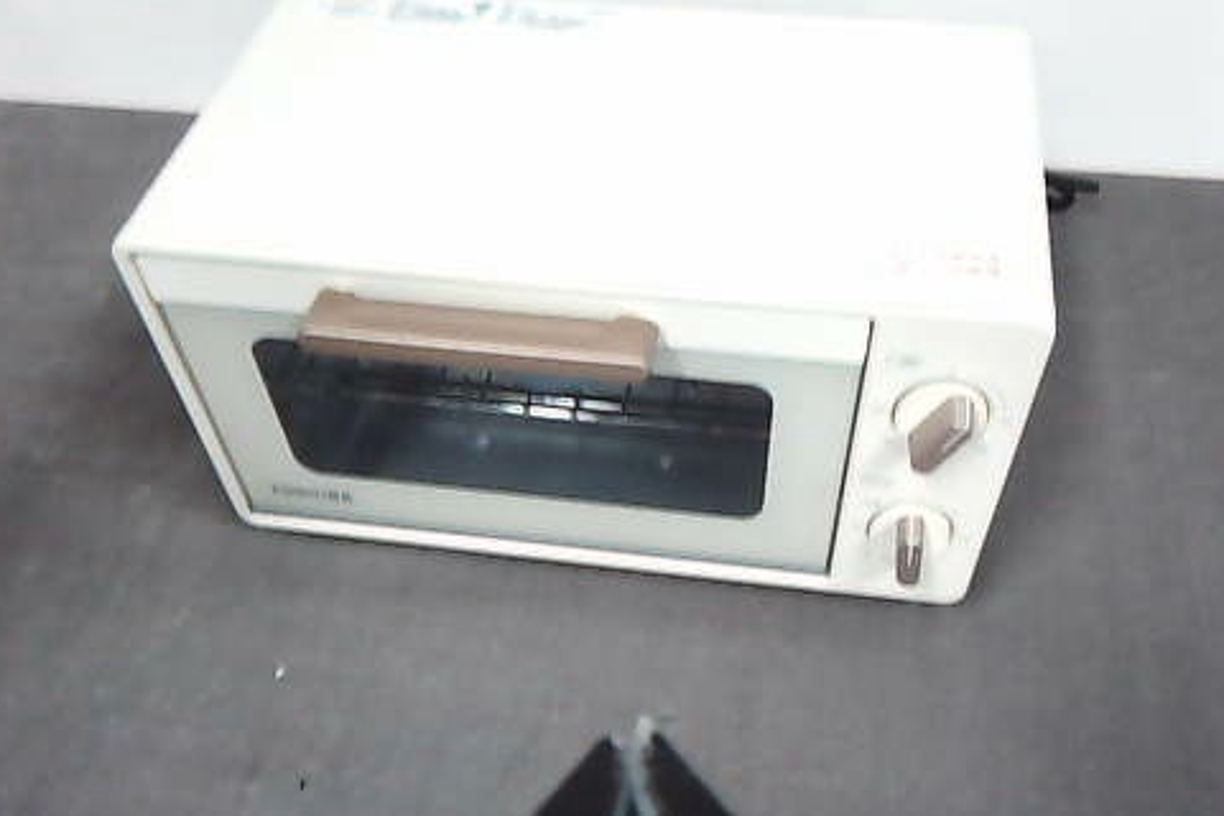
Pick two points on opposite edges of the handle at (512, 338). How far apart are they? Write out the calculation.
Actual size ≈ 13.5 cm
Opposite edges: (305, 321), (653, 351)
Size in pixels = sqrt((653 - 305)^2 + (351 - 321)^2) = 349 px
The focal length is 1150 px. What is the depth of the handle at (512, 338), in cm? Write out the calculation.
Distance from the camera = focal length * actual size / size in pixels = 1150 * 13.5 / 349 = 44.5 cm
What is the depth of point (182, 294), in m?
0.465
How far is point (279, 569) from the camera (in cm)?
59.5
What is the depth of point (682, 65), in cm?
52.7
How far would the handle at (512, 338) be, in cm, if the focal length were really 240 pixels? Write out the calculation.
Distance from the camera = focal length * actual size / size in pixels = 240 * 13.5 / 349 = 9.3 cm
